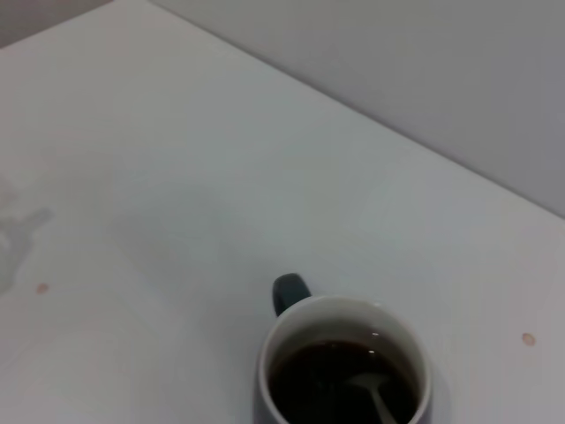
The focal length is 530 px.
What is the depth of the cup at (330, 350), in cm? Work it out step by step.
True size: about 8.0 cm
Edges: (262, 350), (420, 350)
Apparent size = 420 - 262 = 158 px
Distance from the camera = focal length * true size / apparent size = 530 * 8.0 / 158 = 26.8 cm
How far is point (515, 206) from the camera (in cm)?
42.5
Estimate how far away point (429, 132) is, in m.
0.463
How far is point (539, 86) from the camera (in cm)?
36.1
